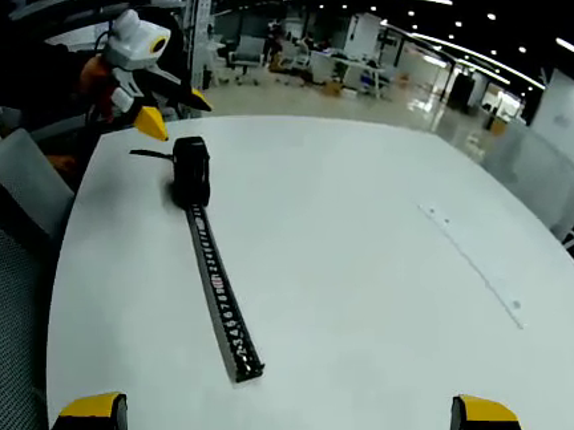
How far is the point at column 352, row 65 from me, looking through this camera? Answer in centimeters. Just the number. 408.9
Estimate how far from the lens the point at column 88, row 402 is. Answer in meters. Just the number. 0.072
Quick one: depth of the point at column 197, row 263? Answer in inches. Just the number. 11.9
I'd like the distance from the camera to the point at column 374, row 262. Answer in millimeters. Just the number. 352
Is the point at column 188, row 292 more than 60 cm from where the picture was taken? No
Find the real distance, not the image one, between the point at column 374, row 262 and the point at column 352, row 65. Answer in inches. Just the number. 182.1
